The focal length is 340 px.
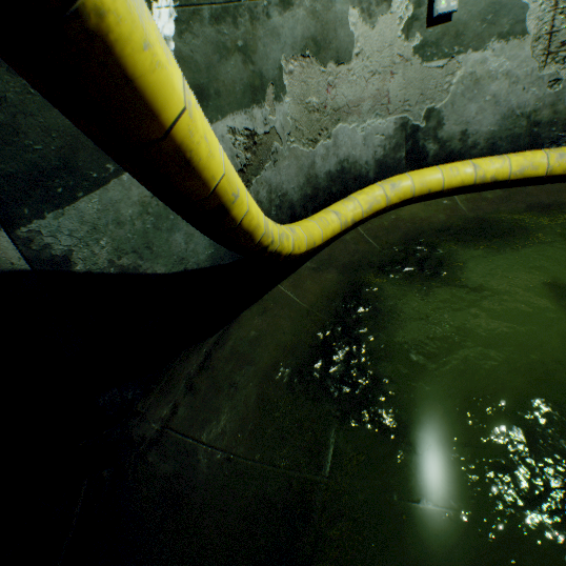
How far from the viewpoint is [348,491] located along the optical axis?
8.54 ft

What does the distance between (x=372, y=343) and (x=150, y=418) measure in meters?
2.25

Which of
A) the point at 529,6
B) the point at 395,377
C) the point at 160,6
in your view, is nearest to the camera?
the point at 160,6

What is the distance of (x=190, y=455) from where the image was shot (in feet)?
8.91

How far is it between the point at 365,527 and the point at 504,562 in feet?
2.69

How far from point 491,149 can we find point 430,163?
0.91m

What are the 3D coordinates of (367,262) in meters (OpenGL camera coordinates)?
(1.15, 0.29, -4.52)

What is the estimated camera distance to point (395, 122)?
4652 millimetres

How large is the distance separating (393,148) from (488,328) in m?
2.86

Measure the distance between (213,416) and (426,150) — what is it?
15.3 ft

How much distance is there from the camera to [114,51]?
89 centimetres

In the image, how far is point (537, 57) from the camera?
13.9 feet

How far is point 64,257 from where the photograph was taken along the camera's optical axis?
2.09 metres

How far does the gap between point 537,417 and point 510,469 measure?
0.53 metres

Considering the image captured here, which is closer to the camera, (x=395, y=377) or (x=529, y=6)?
(x=395, y=377)

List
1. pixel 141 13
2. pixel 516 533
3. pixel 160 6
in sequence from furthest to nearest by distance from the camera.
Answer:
1. pixel 160 6
2. pixel 516 533
3. pixel 141 13

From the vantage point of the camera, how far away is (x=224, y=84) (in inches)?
124

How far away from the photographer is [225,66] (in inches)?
123

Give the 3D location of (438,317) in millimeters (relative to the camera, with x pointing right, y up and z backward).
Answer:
(1734, -372, -3763)

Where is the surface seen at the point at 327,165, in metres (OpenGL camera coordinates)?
(0.63, 1.64, -4.58)

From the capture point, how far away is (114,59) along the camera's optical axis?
90 cm

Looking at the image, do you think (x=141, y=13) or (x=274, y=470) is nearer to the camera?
(x=141, y=13)
